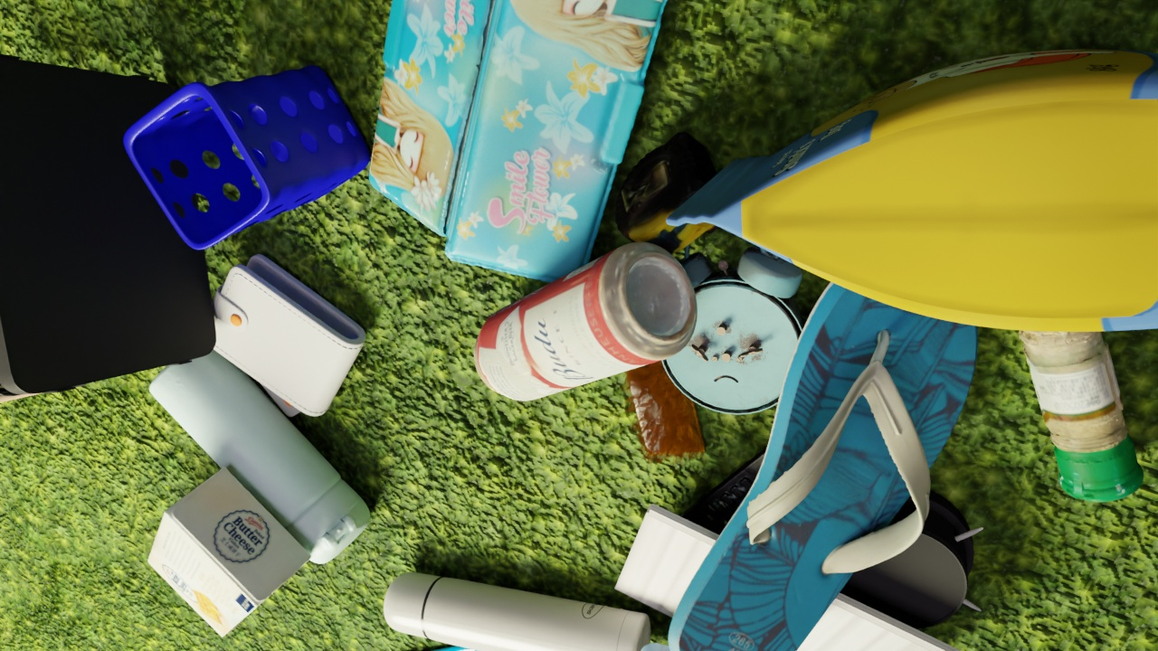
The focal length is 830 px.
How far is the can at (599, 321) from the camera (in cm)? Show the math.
Opposite edges: (484, 383), (689, 279)
Physical size ≈ 14.2 cm
Size in pixels = √((689 - 484)² + (383 - 279)²) = 230 px
Distance = focal length · physical size / size in pixels = 830 · 14.2 / 230 = 51.2 cm
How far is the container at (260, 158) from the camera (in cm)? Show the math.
Opposite edges: (149, 189), (343, 100)
Physical size ≈ 14.0 cm
Size in pixels = √((343 - 149)² + (189 - 100)²) = 213 px
Distance = focal length · physical size / size in pixels = 830 · 14.0 / 213 = 54.6 cm
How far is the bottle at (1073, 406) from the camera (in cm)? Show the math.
Opposite edges: (1062, 332), (1107, 501)
Physical size ≈ 9.8 cm
Size in pixels = √((1107 - 1062)² + (501 - 332)²) = 175 px
Distance = focal length · physical size / size in pixels = 830 · 9.8 / 175 = 46.5 cm
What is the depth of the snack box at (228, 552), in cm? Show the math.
Opposite edges: (172, 504), (265, 600)
Physical size ≈ 11.5 cm
Size in pixels = √((265 - 172)² + (600 - 504)²) = 134 px
Distance = focal length · physical size / size in pixels = 830 · 11.5 / 134 = 71.2 cm
